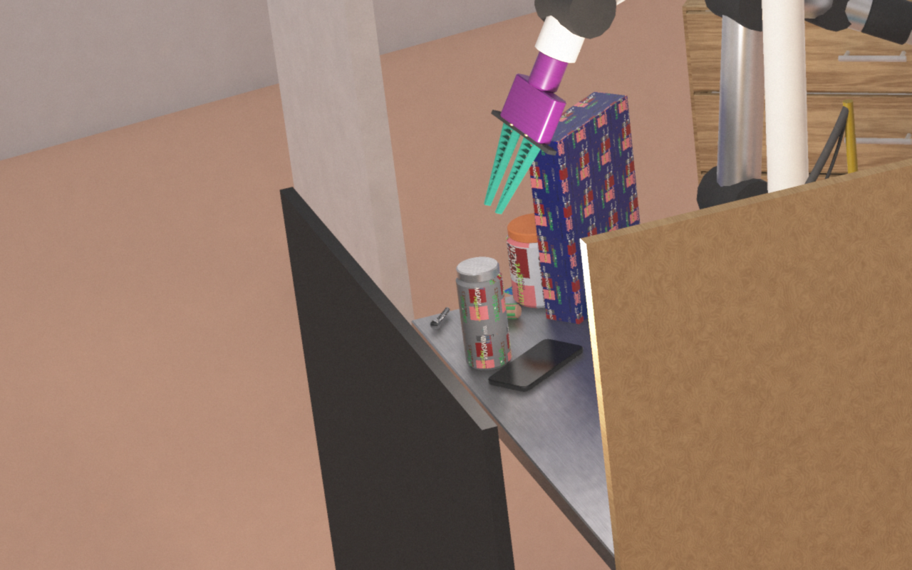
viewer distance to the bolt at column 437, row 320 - 4.86 metres
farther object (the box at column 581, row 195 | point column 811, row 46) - point column 811, row 46
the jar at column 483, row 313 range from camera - 4.68 metres
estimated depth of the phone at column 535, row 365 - 4.70 metres
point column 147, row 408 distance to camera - 6.60 metres
